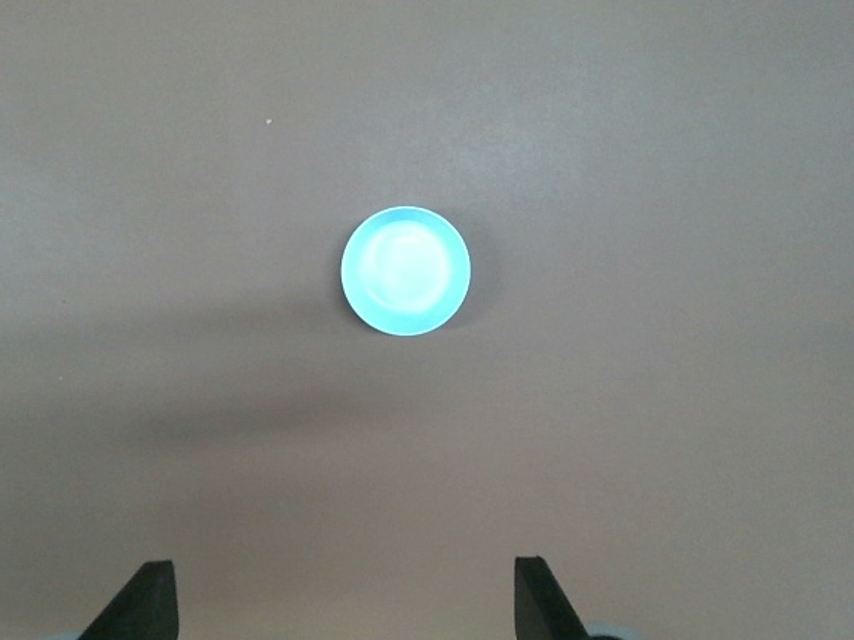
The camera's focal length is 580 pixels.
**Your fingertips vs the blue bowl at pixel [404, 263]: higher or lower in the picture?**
lower

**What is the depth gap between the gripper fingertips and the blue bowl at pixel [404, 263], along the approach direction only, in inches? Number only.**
16

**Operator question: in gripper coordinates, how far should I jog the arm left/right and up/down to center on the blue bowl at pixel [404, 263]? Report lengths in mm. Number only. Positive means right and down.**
[35, -105]

